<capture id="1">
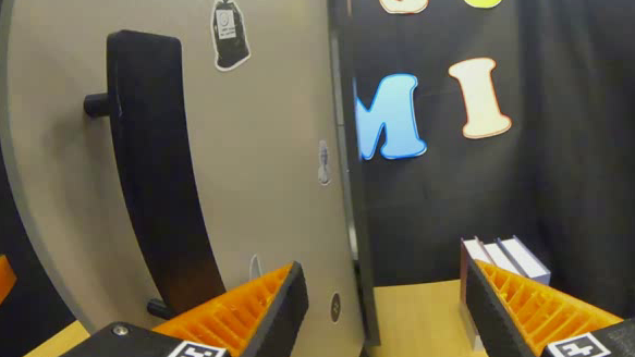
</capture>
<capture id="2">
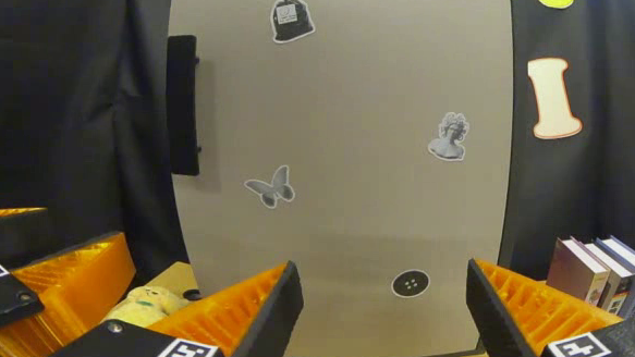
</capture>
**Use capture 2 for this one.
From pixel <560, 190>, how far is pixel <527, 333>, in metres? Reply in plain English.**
Somewhere around 0.876 m.

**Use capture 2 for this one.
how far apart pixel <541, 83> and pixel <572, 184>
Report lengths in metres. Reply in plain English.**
roughly 0.324 m

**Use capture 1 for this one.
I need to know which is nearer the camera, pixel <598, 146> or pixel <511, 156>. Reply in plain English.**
Pixel <598, 146> is the nearer one.

